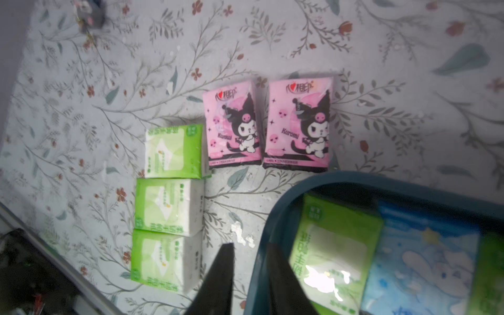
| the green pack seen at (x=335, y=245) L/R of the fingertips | right |
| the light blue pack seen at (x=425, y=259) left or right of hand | right |
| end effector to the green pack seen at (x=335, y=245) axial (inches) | 0.8 |
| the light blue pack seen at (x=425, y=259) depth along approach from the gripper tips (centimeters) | 0.7 |
